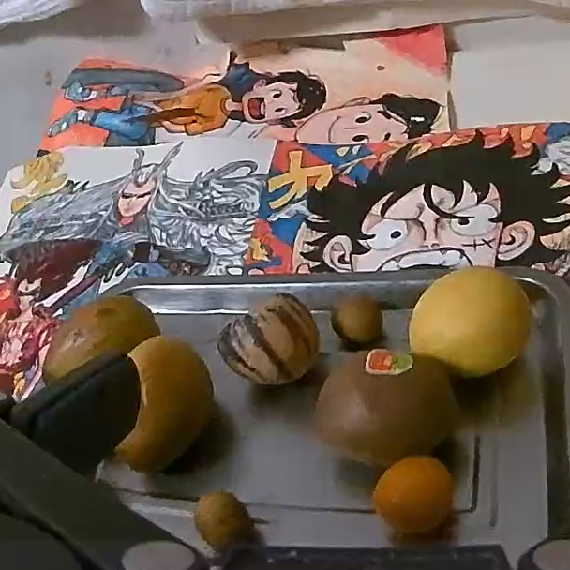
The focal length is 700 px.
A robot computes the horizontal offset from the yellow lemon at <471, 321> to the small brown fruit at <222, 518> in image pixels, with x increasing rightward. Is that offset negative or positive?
Negative.

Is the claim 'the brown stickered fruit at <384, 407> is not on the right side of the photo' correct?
No.

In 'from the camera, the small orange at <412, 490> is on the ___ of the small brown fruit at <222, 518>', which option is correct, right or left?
Right.

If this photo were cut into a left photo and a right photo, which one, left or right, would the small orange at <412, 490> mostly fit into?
Right.

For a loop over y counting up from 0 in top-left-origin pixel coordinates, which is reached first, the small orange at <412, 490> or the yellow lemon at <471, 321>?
The yellow lemon.

